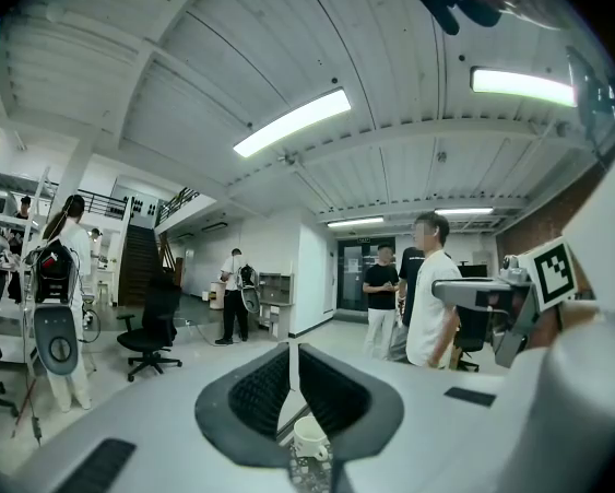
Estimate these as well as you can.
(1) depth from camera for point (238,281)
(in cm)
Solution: 262.0cm
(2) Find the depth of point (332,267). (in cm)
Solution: 511.1cm
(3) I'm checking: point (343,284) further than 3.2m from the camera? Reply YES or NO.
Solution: YES
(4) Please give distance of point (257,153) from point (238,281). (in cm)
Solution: 205.9cm
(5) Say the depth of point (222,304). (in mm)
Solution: 3792mm
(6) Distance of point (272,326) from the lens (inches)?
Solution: 115.5in
